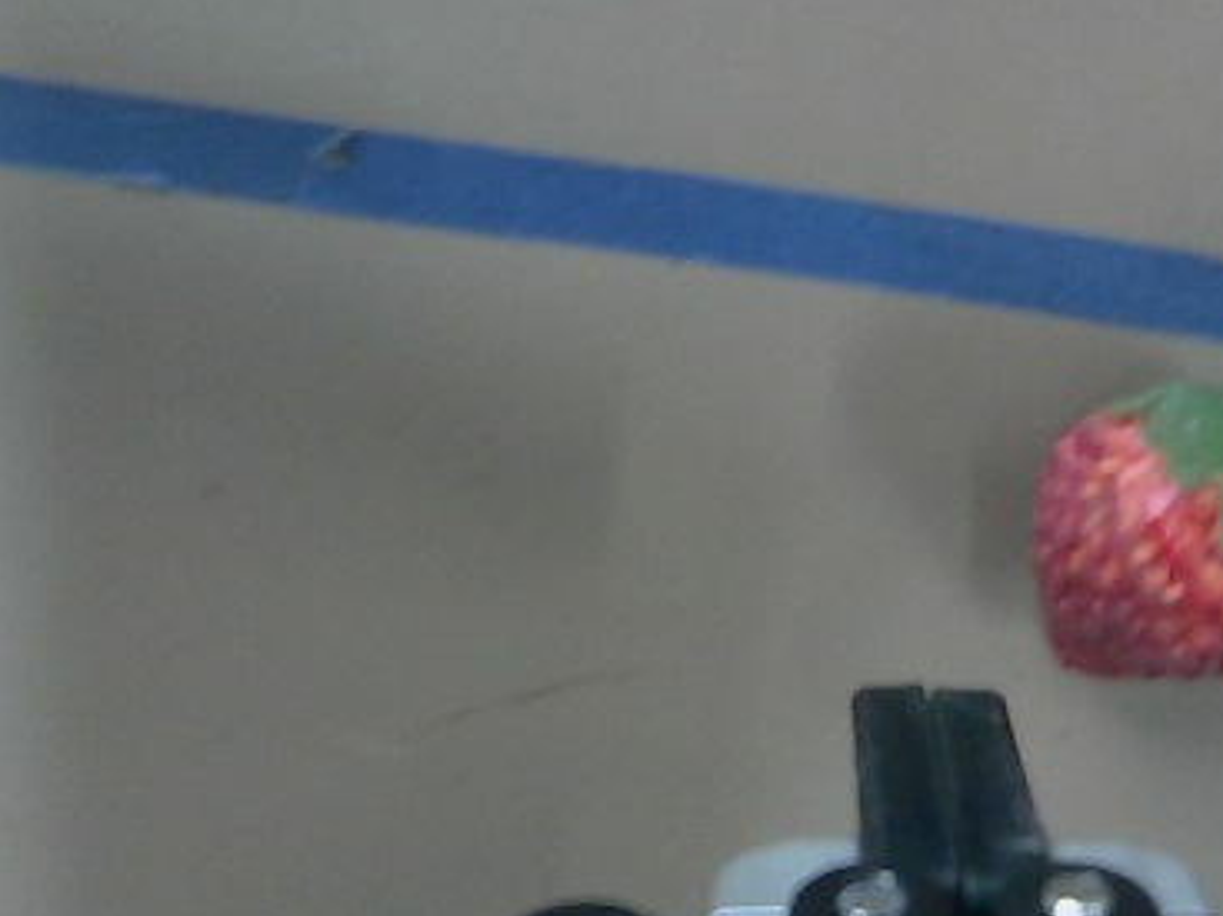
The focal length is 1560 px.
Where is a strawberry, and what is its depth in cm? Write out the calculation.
Location: (1188, 504)
Edge pixels: (1186, 384), (1186, 674)
Size in the image = 674 - 384 = 290 px
Actual size ≈ 3.3 cm
Distance = focal length · actual size / size in the image = 1560 · 3.3 / 290 = 17.8 cm
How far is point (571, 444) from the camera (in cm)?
18.1
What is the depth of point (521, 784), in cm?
19.3
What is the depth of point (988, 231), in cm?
17.6
